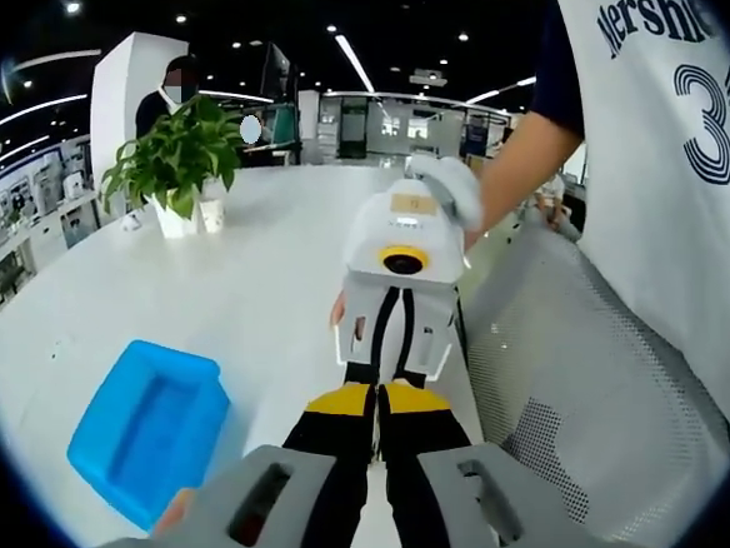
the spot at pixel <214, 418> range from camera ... 17.9 centimeters
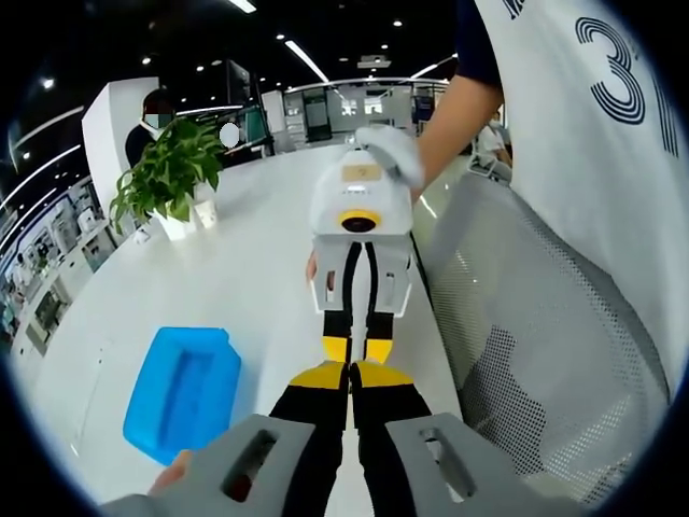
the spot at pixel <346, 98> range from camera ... 464.6 centimeters
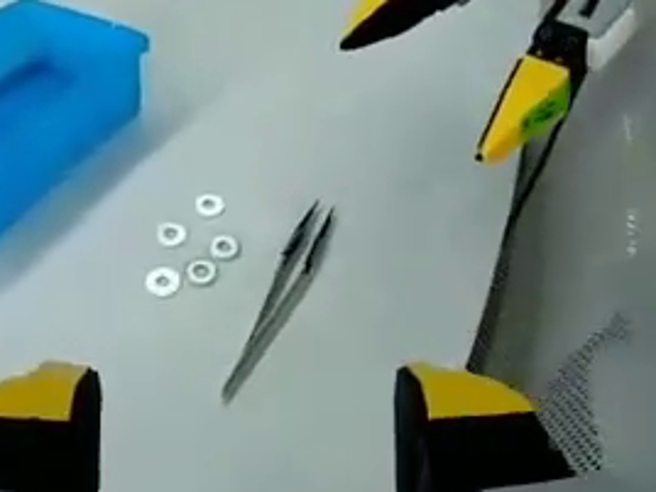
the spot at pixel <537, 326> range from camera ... 26.5 centimeters
